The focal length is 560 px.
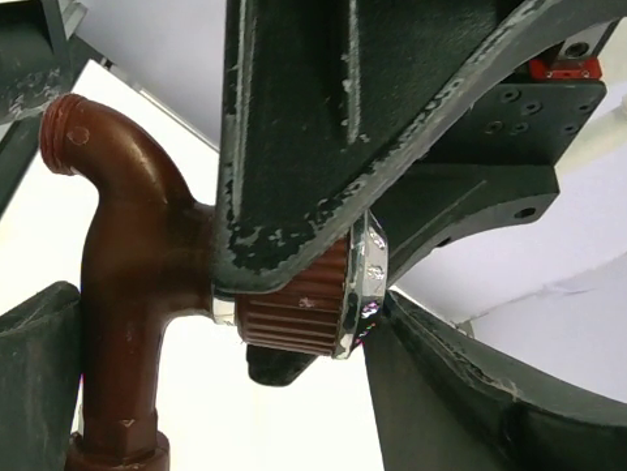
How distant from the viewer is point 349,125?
105 millimetres

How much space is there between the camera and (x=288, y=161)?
0.101 m

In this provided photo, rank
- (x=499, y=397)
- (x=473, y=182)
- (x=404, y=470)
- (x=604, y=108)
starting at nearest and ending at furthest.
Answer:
(x=499, y=397)
(x=404, y=470)
(x=473, y=182)
(x=604, y=108)

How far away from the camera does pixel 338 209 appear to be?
10.0 cm

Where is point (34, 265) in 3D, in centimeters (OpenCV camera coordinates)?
(-20.9, 2.2, 39.7)

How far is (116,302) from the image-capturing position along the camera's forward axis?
122mm

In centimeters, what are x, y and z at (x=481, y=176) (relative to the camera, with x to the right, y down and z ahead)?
(5.4, -1.9, 19.3)

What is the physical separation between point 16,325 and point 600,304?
85.9cm

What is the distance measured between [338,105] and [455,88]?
0.022m

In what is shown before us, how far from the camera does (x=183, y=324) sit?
48.3 centimetres

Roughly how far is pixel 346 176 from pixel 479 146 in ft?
0.336

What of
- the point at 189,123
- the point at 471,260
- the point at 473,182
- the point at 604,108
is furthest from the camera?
the point at 471,260

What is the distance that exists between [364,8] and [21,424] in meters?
0.101

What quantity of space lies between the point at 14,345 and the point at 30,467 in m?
0.024

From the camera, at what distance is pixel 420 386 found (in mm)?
107

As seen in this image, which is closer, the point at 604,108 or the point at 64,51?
the point at 64,51

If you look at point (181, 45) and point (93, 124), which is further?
point (181, 45)

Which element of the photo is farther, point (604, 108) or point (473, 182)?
point (604, 108)

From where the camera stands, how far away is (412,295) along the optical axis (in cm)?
93.7

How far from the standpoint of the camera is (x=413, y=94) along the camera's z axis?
10.8cm

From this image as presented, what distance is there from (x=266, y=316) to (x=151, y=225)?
1.28 inches

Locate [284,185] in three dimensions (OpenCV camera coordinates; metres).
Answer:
(-0.005, -0.009, 0.100)

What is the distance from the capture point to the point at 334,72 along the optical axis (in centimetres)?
10.8
